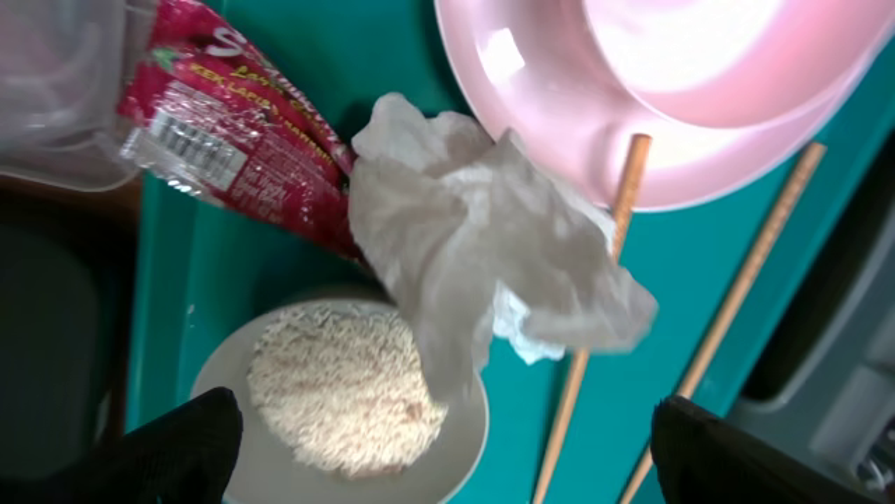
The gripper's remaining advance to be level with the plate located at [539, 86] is 12 centimeters.
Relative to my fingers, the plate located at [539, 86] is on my right.
